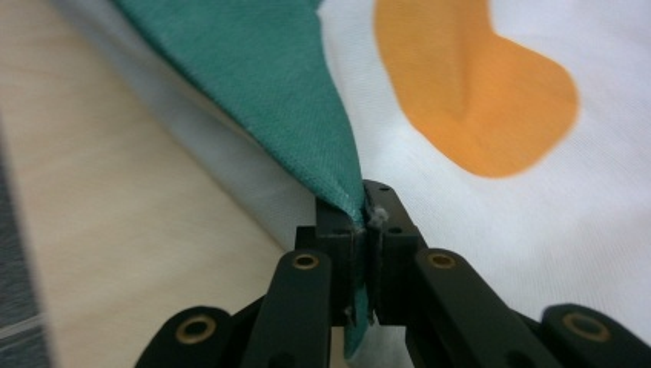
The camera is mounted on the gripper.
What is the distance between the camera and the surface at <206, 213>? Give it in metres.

~0.132m

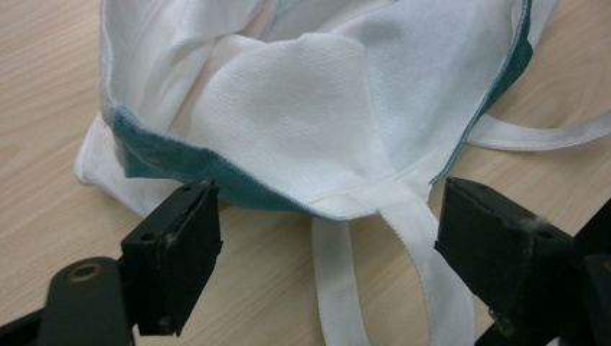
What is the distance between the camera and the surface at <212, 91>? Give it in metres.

~0.153m

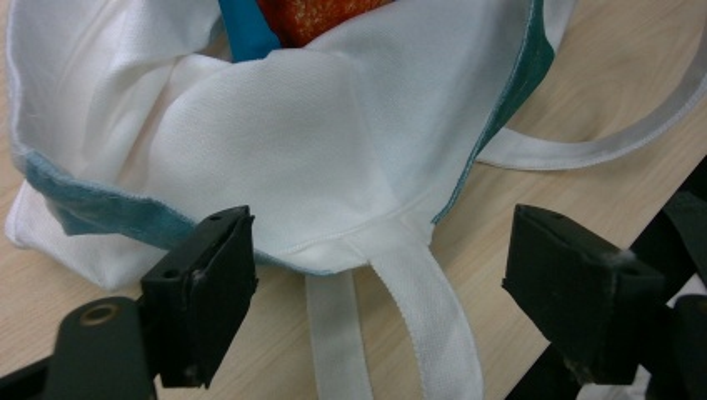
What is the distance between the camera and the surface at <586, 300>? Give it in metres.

~0.069m

